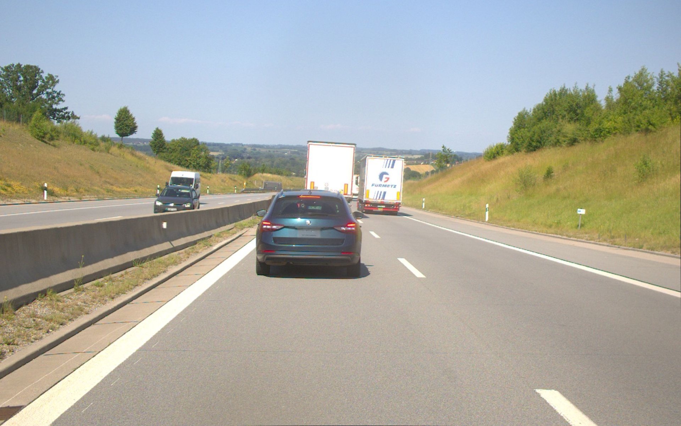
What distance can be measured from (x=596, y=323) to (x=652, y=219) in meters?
32.6

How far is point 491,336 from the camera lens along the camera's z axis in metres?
12.9

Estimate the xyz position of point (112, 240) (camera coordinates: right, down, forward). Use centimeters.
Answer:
(-367, 52, 1977)

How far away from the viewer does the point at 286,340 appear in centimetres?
1219

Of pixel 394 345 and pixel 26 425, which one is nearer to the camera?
pixel 26 425

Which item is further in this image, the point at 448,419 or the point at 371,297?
the point at 371,297

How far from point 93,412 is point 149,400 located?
562 millimetres

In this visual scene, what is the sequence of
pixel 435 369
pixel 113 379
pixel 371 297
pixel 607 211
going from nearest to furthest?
pixel 113 379
pixel 435 369
pixel 371 297
pixel 607 211

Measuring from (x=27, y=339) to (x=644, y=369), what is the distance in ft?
18.8

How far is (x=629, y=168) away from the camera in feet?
214

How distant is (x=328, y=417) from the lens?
8.15 m

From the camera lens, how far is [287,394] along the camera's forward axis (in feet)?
29.9

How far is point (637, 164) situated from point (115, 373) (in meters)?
58.6

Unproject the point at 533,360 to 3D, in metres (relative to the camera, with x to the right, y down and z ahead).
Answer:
(1.78, 1.37, 11.05)

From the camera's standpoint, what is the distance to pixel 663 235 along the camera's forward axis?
4045cm

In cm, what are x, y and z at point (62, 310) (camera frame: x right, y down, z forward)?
(-317, 116, 1397)

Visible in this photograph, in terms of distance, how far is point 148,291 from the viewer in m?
17.4

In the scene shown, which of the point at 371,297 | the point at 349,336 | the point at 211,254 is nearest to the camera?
the point at 349,336

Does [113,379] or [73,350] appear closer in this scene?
[113,379]

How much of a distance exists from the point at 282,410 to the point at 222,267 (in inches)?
583

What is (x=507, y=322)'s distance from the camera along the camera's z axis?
14281 millimetres

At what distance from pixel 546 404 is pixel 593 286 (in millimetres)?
11497

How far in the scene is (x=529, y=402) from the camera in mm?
8837
